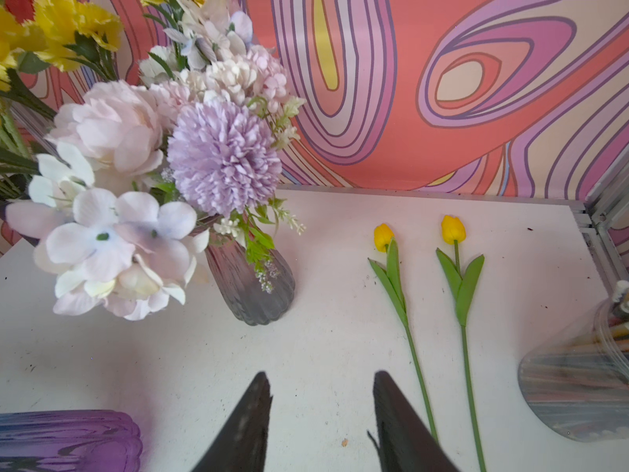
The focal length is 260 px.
Find the distance between the spot at (477, 230) and the camera.
44.0 centimeters
The spot at (395, 333) is less than 20 centimeters from camera, true? Return a boolean.
False
Depth of the spot at (365, 216) from the viewer?
49.8 centimeters
Is the spot at (217, 355) less than 18 centimeters from the camera? Return a boolean.
False
What's the camera's distance to the spot at (192, 182)?
14.4 centimeters
Give me the depth of the spot at (151, 417).
34.9 centimeters
